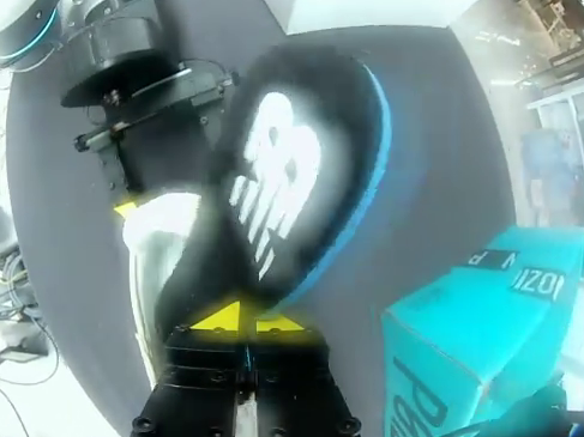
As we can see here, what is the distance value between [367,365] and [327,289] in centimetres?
12.4

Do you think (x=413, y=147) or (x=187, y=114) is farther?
(x=413, y=147)

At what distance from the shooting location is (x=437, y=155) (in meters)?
0.261

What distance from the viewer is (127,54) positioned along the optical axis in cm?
8.9

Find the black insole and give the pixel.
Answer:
(289, 184)

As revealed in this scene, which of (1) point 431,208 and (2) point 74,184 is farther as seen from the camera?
(1) point 431,208

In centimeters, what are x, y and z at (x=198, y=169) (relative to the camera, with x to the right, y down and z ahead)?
(-8.3, -4.5, 21.4)

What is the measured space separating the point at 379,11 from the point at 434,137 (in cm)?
16.3

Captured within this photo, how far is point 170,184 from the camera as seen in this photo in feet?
0.689

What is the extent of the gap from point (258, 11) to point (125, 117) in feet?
0.643

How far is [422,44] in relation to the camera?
255mm

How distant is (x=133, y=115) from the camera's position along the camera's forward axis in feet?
0.484

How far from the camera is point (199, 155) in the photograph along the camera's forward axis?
214 mm

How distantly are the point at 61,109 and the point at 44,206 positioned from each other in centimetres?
11.7

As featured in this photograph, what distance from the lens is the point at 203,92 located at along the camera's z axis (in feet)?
0.499

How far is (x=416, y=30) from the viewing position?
253 millimetres

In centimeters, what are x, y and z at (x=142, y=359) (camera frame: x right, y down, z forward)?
(-15.7, 16.0, 21.1)
